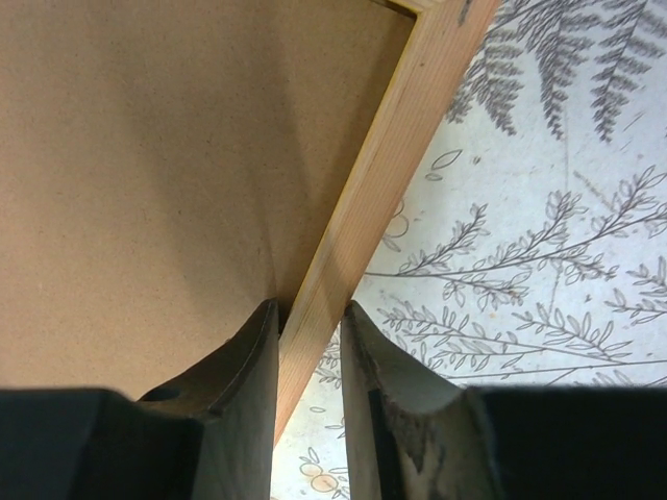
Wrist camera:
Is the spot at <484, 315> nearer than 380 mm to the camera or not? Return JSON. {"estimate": true}
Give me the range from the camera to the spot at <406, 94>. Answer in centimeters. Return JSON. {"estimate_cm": 11.8}
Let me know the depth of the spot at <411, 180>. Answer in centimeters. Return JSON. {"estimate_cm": 13.6}
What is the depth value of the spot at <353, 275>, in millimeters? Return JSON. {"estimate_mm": 141}
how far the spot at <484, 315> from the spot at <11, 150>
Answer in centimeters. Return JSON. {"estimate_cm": 16.4}
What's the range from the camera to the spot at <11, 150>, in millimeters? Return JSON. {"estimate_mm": 140}
